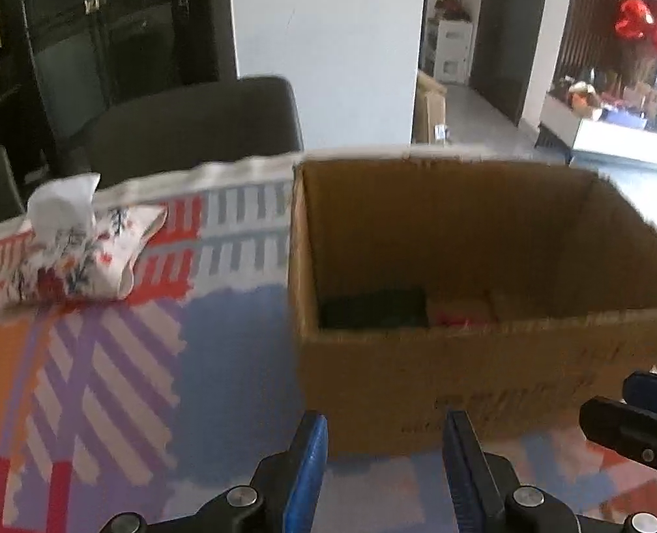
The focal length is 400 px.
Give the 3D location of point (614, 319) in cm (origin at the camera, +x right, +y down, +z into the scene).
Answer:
(13.3, 2.1, 15.2)

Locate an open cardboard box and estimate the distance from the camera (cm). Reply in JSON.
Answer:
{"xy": [481, 393], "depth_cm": 19.1}

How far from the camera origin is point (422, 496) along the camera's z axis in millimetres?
234

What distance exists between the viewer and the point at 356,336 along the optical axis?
0.15 metres

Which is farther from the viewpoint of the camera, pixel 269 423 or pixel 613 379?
pixel 269 423

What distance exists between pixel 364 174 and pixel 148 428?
0.26 m

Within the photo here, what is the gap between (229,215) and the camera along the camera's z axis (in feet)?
1.58

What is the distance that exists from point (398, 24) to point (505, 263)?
1129 millimetres

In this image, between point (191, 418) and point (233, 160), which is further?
point (233, 160)

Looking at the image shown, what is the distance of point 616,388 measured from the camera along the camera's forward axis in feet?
0.68

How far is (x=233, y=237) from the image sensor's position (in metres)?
0.46

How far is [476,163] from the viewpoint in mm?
259

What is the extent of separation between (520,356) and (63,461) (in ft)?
1.17

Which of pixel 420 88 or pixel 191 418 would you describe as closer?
pixel 191 418

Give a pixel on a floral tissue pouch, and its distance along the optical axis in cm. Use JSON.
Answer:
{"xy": [77, 250], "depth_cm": 37.0}

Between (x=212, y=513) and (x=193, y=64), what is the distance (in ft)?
4.76

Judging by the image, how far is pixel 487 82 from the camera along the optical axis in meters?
2.92

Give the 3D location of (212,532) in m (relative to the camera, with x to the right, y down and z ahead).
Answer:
(-0.024, 0.048, 0.061)

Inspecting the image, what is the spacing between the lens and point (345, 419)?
8.10 inches
